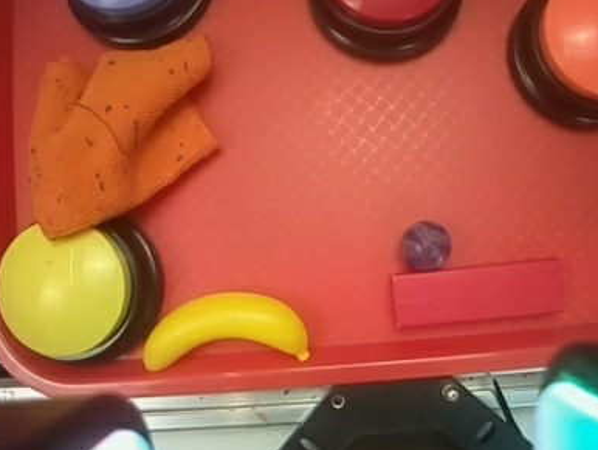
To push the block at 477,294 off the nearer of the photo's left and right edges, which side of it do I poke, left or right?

left

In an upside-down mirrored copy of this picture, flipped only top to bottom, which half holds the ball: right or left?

right

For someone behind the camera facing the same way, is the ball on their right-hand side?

yes

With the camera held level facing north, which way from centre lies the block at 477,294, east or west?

east

